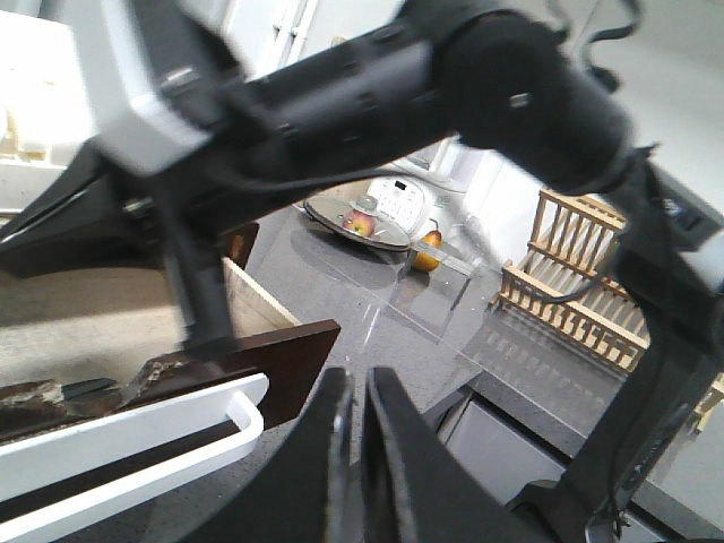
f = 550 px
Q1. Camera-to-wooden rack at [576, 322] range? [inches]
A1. 42.4 in

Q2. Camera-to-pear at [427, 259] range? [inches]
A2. 45.2 in

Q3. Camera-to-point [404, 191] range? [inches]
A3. 49.3 in

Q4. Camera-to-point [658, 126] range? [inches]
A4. 48.8 in

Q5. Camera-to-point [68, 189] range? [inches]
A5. 9.4 in

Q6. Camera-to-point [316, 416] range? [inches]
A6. 3.4 in

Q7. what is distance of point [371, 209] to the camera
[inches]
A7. 46.6 in

